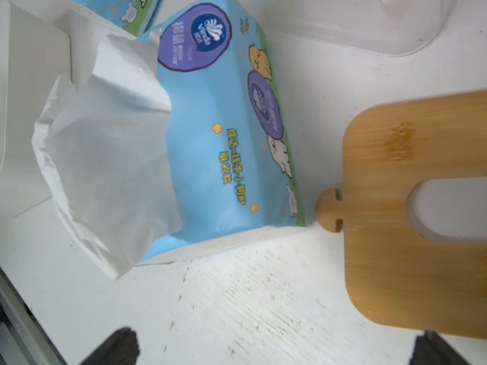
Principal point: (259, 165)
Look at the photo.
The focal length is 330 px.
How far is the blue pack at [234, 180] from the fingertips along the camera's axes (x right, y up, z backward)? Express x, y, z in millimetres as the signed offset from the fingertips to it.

(-16, 43, -57)

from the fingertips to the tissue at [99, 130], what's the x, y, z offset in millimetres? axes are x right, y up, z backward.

(-82, 66, -62)

